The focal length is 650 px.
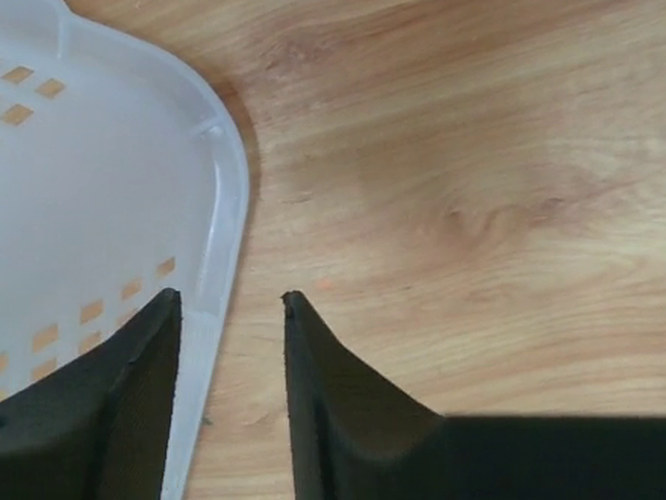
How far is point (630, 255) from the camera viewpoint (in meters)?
0.162

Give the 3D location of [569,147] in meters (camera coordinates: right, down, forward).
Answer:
(0.053, -0.023, 0.153)

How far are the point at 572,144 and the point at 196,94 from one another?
0.092 metres

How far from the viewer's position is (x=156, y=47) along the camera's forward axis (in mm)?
164

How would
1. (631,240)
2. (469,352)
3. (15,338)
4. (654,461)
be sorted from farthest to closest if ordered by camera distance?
(469,352) → (631,240) → (15,338) → (654,461)

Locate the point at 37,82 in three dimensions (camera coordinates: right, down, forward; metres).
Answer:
(-0.076, -0.043, 0.157)

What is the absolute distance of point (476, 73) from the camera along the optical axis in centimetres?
15.1

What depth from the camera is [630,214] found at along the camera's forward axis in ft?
0.516

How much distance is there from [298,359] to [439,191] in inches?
2.97

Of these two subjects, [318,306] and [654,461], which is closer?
[654,461]

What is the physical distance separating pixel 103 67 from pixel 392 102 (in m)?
0.078

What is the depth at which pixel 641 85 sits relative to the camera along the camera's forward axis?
14.4 centimetres

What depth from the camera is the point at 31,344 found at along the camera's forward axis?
0.400 ft

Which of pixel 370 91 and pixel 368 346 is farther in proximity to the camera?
pixel 368 346

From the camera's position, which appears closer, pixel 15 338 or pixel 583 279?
pixel 15 338

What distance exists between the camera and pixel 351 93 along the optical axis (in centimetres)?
15.9

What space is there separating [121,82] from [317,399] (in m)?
0.117

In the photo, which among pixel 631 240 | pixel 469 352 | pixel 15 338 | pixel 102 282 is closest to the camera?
pixel 15 338

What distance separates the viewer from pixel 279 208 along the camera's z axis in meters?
0.179

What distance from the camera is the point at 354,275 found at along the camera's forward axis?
0.183m

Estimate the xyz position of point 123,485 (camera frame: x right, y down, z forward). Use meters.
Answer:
(-0.027, 0.030, 0.082)

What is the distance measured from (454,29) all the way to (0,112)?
0.106 metres

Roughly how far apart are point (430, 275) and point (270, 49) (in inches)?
2.83
